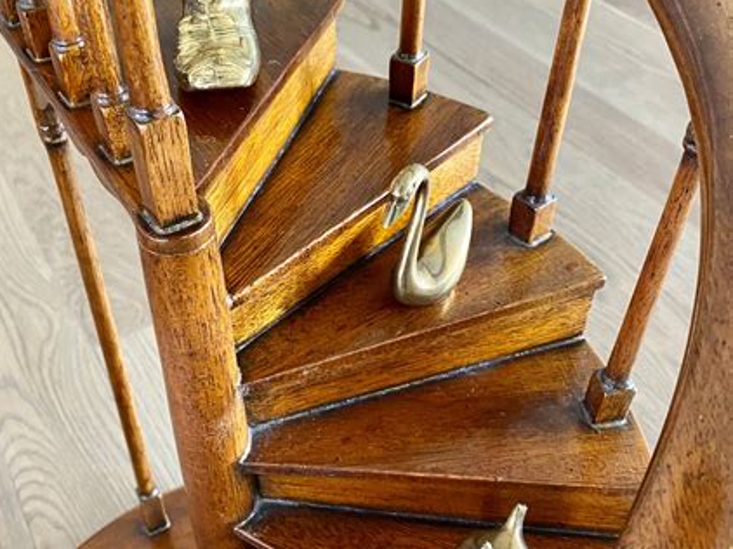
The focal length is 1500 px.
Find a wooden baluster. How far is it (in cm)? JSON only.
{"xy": [98, 306], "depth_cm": 77.2}
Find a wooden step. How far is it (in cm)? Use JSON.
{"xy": [466, 449], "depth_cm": 63.9}
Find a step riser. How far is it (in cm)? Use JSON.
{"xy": [452, 499], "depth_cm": 64.2}
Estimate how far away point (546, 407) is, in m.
0.66
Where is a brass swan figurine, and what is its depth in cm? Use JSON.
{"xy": [436, 251], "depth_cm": 65.2}
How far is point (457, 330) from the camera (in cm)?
65.2
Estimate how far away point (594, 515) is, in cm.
64.2
